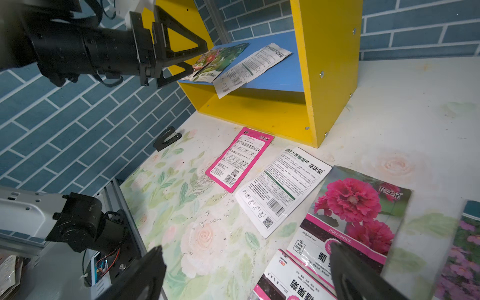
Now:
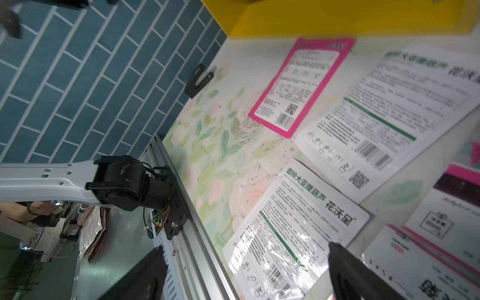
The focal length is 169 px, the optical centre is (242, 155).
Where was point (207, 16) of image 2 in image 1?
[182, 93]
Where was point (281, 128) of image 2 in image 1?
[227, 185]
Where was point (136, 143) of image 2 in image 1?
[89, 185]
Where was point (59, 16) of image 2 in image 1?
hidden
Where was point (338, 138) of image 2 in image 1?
[259, 196]
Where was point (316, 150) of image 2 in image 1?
[246, 202]
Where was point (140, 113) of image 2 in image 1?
[103, 157]
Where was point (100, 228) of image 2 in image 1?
[12, 283]
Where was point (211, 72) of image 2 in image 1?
[180, 133]
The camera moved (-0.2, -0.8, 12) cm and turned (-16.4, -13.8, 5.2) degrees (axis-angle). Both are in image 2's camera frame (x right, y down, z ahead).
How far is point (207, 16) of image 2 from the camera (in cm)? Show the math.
Match in image 1: (182, 93)
Lens distortion: small, but non-square pixels can throw off triangulation
Depth ≈ 56.1 cm
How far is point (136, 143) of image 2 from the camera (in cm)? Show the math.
Match in image 1: (89, 185)
Lens distortion: small
Corrected for the turn = (89, 185) rotated by (16.4, 13.8, -5.2) degrees = (153, 145)
Shift in x = 153 - 136 = 17 px
Pixels from centre = 153 - 242 = -89 px
Depth = (focal length * move right - pixels from centre * move ahead) / shift = (169 * (-0.2) - (-89) * 12) / 17 = (-33.8 - (-1068)) / 17 = 1034.2 / 17 = 60.8 cm
